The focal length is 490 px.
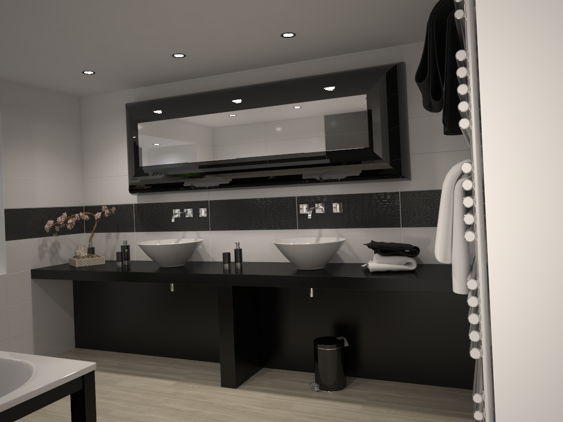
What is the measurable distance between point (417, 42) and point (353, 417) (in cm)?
269

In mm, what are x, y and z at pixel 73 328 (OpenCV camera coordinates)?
(-2063, 1323, 4832)

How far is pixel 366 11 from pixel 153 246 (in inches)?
95.0

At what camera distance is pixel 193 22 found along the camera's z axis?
3.10 m

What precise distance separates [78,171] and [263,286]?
2.61 metres

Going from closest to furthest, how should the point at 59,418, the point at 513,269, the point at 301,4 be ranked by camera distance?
the point at 513,269
the point at 301,4
the point at 59,418

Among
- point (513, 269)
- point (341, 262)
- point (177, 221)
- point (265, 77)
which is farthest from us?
point (177, 221)

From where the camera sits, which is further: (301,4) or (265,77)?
(265,77)

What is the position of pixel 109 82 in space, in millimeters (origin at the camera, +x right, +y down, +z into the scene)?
(-1577, -1037, 4473)

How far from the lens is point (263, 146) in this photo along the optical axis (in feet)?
12.9

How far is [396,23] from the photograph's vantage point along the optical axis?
3.28 meters

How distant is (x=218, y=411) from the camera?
3.21 m

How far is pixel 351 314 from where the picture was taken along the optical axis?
147 inches

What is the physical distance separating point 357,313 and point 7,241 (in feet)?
9.96

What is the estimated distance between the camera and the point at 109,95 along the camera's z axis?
4.89 metres

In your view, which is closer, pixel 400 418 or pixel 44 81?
pixel 400 418

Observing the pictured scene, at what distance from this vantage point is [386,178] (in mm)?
3668

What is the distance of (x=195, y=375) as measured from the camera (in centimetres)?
391

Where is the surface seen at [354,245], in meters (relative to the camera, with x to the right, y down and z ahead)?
(0.58, 0.40, 3.91)

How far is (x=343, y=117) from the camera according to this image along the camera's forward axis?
366 centimetres

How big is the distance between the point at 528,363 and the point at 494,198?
25cm

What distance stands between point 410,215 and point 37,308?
342 cm

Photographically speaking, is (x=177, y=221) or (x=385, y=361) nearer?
(x=385, y=361)
